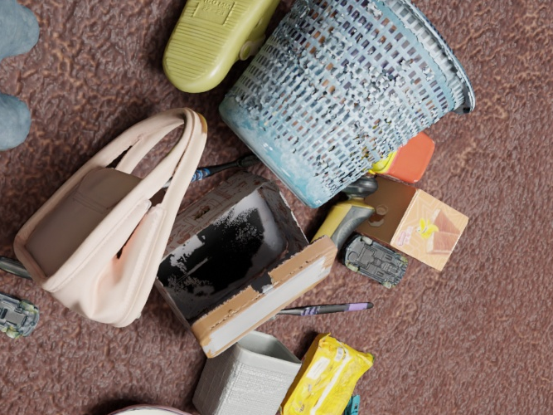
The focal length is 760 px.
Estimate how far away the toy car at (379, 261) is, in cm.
100.6
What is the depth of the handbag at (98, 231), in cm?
76.6
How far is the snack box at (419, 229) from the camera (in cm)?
97.3
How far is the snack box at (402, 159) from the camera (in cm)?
93.1
